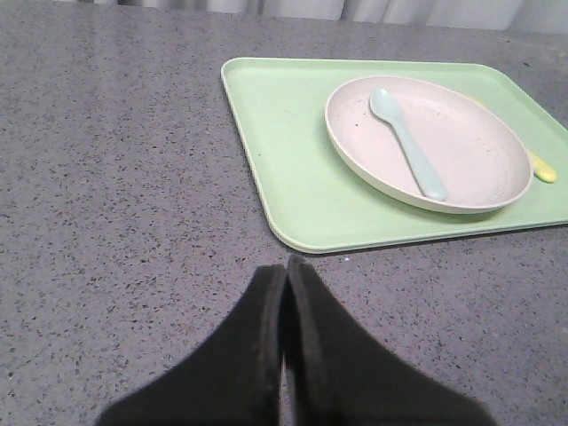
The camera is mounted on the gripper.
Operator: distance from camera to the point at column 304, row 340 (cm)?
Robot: About 8.1 cm
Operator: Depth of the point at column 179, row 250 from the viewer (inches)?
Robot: About 11.9 in
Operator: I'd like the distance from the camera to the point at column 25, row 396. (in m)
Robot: About 0.224 m
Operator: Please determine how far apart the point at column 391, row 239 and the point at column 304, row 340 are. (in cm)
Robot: About 26.4 cm
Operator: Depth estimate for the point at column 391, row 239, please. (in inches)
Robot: About 13.1 in
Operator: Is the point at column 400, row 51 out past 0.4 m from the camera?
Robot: Yes
